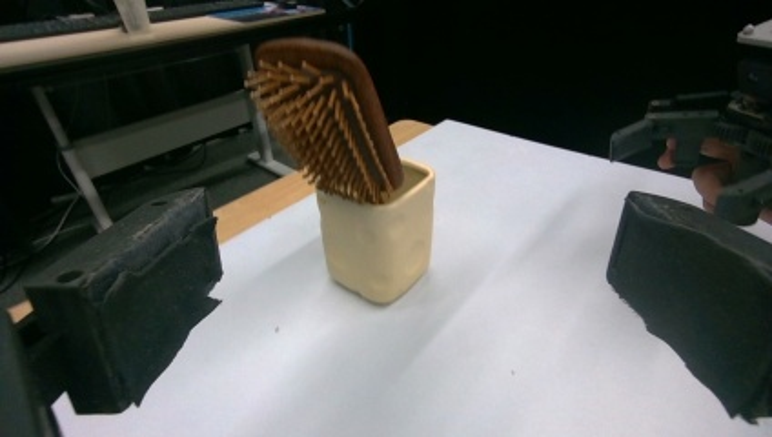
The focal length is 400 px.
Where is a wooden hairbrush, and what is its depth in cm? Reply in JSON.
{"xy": [314, 95], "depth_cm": 22.7}
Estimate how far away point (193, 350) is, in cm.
32.5
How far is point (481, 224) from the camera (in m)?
0.461
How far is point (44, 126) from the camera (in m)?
1.369
